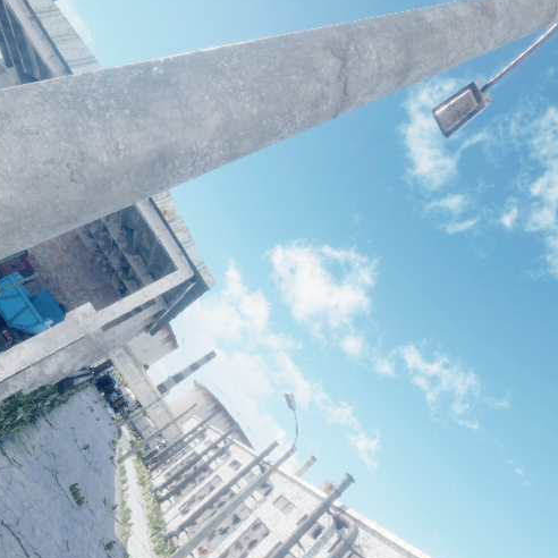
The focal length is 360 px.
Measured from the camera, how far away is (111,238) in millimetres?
22265

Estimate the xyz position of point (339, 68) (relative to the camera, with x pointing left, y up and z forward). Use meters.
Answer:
(-0.24, 0.82, 1.46)

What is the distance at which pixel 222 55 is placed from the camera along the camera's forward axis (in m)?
1.25

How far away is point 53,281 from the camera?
2895 centimetres

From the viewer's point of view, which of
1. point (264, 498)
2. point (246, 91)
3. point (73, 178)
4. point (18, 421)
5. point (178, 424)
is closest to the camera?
point (73, 178)

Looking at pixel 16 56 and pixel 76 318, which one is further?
pixel 16 56

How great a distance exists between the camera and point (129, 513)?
2368 centimetres

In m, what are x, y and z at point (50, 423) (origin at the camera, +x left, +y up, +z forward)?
(13.38, -8.55, 21.43)

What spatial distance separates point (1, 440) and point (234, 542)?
21647 mm

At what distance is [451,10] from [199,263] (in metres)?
10.7

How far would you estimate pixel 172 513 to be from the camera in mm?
38055

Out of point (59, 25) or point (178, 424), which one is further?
point (178, 424)

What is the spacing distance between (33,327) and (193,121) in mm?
21181

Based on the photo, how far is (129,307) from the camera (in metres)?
11.2

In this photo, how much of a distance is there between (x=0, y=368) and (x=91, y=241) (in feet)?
73.3

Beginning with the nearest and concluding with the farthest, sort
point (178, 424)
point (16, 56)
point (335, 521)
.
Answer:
1. point (16, 56)
2. point (335, 521)
3. point (178, 424)

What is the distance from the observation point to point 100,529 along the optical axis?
17.3m

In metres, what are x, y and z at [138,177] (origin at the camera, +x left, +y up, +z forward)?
(0.41, 0.30, 1.12)

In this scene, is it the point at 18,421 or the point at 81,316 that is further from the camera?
the point at 18,421

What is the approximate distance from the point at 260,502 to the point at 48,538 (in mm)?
22455

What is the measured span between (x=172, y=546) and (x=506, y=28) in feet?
124

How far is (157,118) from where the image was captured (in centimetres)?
109

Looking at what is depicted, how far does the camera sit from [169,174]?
3.92ft
